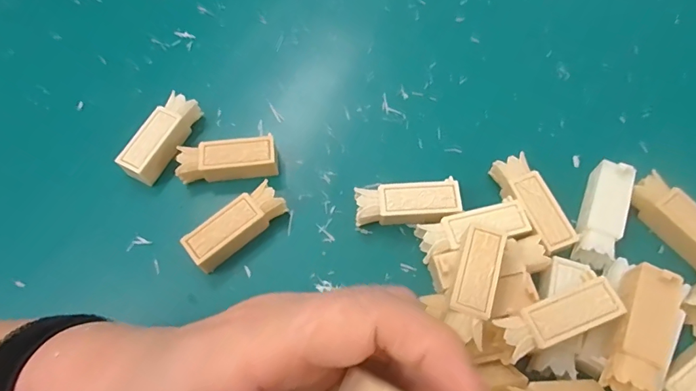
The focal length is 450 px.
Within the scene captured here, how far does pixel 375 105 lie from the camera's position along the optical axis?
0.31m

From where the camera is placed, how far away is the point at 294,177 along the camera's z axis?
0.29 metres

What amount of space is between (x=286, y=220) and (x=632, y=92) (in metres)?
0.25

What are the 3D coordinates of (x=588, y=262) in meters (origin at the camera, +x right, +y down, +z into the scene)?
(0.141, 0.039, 0.264)

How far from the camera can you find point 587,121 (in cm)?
30.2

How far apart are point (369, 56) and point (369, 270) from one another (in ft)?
0.52

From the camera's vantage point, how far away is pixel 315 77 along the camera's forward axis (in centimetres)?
32.1

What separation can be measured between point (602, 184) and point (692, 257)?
62 millimetres

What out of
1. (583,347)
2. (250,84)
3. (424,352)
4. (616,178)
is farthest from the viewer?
(250,84)

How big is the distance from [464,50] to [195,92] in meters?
0.20

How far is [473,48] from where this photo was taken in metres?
0.33

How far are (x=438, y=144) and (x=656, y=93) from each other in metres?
0.16

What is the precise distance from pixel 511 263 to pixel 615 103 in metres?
0.15

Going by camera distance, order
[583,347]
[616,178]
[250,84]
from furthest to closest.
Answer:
[250,84], [616,178], [583,347]

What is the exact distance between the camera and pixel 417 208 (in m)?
0.26

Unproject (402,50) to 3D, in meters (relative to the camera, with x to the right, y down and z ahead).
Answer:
(0.040, -0.107, 0.328)

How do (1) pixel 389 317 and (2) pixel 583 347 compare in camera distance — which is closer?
(1) pixel 389 317

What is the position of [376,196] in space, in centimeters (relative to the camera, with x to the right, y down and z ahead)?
(1.6, 0.1, 26.3)

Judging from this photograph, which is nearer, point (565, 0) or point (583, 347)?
point (583, 347)

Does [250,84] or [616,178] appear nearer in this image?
[616,178]

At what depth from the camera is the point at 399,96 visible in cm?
31.2

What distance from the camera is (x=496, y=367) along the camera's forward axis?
8.84 inches

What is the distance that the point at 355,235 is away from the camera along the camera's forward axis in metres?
0.27
